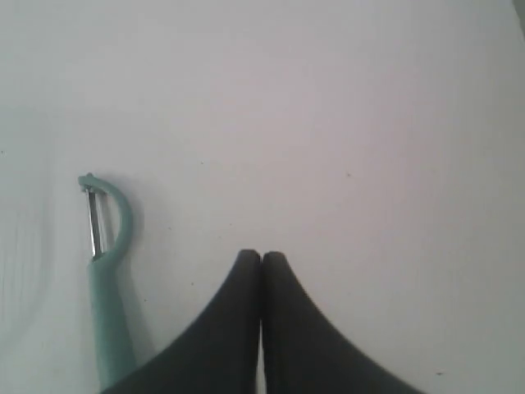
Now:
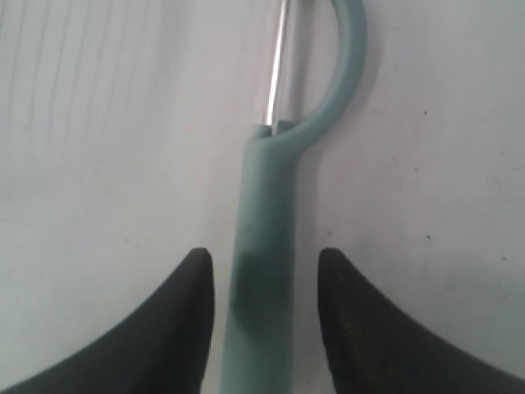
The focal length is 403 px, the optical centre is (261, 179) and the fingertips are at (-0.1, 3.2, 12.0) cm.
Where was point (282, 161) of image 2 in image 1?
[104, 268]
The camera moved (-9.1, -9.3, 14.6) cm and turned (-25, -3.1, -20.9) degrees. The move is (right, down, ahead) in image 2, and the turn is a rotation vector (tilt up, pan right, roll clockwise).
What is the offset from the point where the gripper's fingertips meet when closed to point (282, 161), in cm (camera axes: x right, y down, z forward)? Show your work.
In image 1: (104, 268)
Lens distortion: small
Without the rotation = (104, 268) rotated by (25, 3.1, 20.9) degrees = (135, 34)
Shift in x = 135 - 282 = -147 px
Pixels from centre = 135 - 261 = -126 px
Depth = (focal length * move right - pixels from centre * move ahead) / shift = (403 * (-9.1) - (-126) * 14.6) / (-147) = (-3667.3 - (-1839.6)) / (-147) = -1827.7 / (-147) = 12.4 cm
Right of the camera = (x - centre x) * depth / focal length = (282 - 261) * 12.4 / 403 = 0.6 cm
Down from the camera = (y - centre y) * depth / focal length = (161 - 179) * 12.4 / 403 = -0.6 cm
Offset = (right, down, depth) - fingertips = (0.6, -0.6, 12.4) - (-0.1, 3.2, 12.0) = (0.7, -3.8, 0.4) cm
Is that point where the fingertips would close? no
